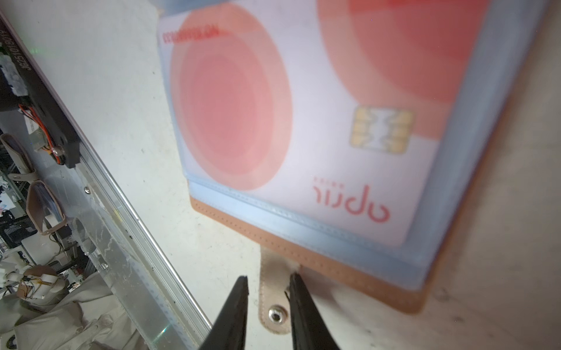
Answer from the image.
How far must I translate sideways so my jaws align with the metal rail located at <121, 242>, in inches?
left 7.4
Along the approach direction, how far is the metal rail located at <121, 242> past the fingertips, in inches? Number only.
5.1
